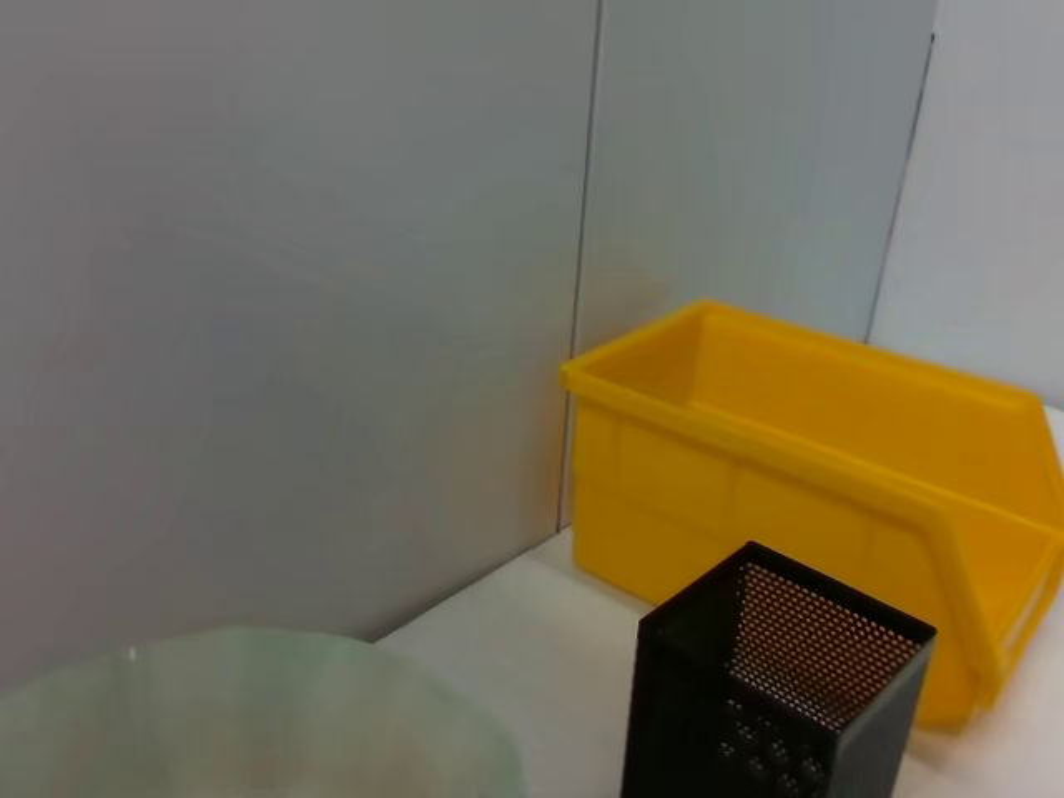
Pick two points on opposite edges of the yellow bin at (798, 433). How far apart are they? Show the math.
True span ≈ 25.9 cm
Opposite edges: (563, 364), (1051, 601)
Span in pixels = √((1051 - 563)² + (601 - 364)²) = 543 px
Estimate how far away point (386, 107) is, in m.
0.39
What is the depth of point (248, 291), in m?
0.37
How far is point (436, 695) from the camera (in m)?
0.38
